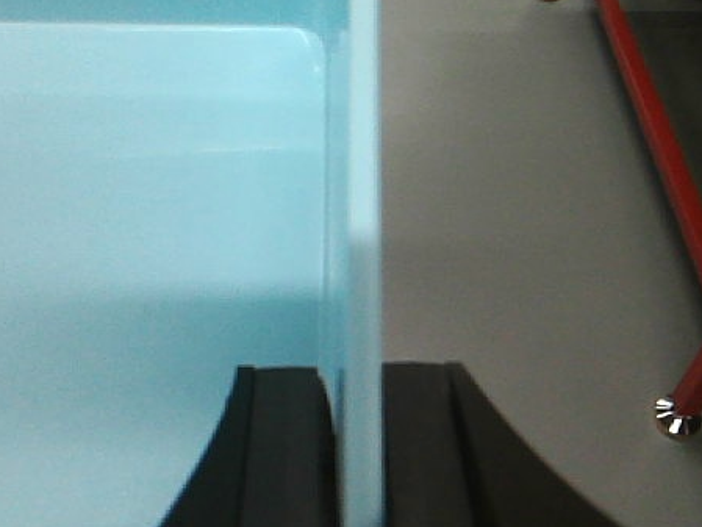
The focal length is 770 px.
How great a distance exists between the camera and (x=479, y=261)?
1.532m

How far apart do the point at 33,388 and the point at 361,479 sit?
0.138 m

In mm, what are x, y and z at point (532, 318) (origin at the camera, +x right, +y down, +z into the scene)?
(334, 100, 1439)

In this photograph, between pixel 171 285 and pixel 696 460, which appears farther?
pixel 696 460

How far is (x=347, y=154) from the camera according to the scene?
101 millimetres

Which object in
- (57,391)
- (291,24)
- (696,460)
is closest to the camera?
(57,391)

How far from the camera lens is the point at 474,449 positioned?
89 mm

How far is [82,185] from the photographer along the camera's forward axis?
8.67 inches

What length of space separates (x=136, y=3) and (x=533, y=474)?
0.201 meters

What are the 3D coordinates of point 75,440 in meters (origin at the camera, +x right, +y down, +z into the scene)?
(-0.067, 0.043, 0.193)

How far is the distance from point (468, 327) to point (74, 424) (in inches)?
50.51

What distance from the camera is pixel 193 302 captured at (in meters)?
0.210

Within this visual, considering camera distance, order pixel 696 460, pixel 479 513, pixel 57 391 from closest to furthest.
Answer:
pixel 479 513
pixel 57 391
pixel 696 460

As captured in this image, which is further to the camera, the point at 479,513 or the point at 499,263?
the point at 499,263

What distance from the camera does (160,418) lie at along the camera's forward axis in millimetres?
200

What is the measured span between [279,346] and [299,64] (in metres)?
0.092

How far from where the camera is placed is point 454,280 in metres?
1.514

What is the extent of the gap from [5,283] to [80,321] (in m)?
0.024

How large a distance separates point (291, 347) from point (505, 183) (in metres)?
1.488

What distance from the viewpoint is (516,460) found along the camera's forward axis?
87mm

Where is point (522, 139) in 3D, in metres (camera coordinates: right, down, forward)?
(0.387, -0.279, 1.730)

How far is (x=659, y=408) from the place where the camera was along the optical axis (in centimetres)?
132.5
